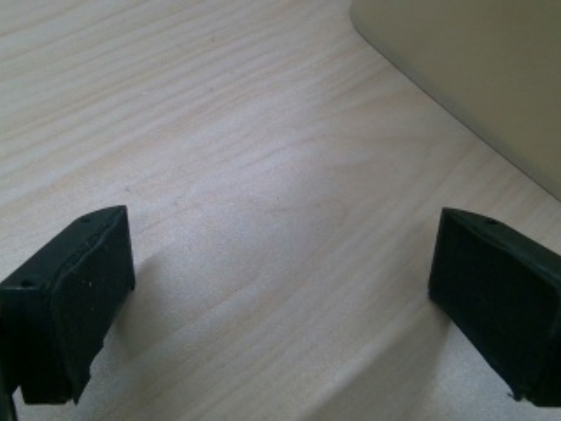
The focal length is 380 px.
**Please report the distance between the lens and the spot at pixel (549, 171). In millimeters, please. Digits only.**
128

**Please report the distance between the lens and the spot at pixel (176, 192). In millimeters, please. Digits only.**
120

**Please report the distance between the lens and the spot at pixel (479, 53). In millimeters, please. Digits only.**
126

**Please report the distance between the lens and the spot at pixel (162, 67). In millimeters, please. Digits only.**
145

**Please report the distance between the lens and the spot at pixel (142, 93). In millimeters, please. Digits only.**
138

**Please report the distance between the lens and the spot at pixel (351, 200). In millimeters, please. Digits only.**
124

